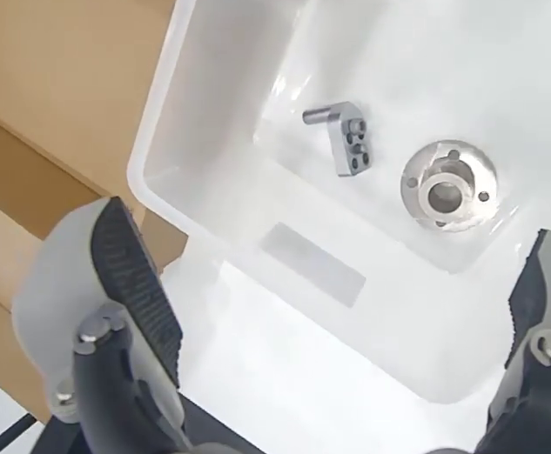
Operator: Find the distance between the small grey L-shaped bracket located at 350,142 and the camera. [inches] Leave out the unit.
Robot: 9.5
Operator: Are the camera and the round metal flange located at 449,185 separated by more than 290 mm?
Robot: no
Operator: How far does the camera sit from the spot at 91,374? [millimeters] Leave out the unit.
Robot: 82
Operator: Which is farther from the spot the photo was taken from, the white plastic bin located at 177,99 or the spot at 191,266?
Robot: spot at 191,266
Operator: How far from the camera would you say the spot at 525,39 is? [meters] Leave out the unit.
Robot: 0.196
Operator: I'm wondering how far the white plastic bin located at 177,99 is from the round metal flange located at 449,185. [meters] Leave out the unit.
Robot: 0.155
